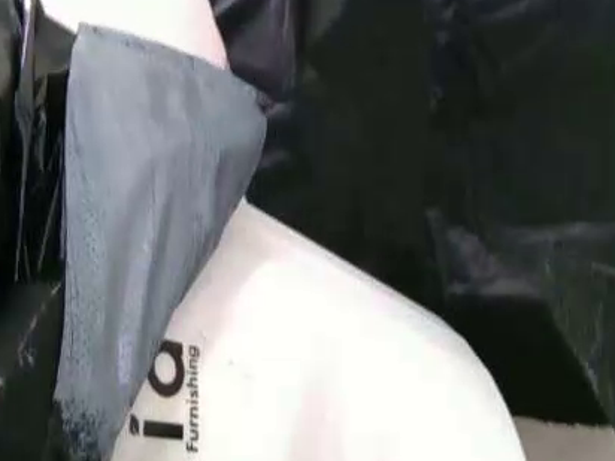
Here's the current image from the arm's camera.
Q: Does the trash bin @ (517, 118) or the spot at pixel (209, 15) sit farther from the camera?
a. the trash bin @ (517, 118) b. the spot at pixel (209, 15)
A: b
